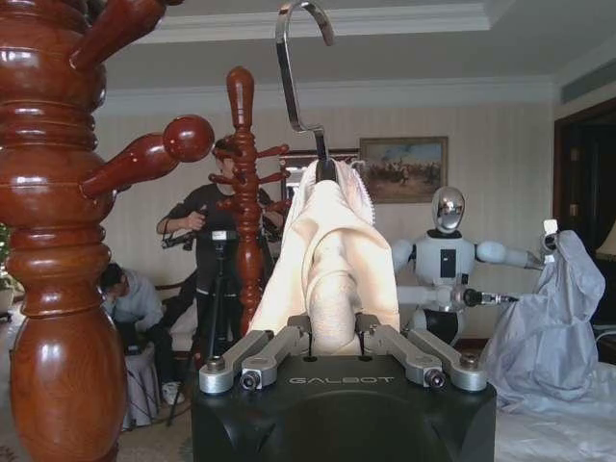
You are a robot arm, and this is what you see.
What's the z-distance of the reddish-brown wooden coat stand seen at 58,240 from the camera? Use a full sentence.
Looking through the camera, the reddish-brown wooden coat stand seen at 58,240 is about 0.289 meters away.
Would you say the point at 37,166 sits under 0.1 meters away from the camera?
No
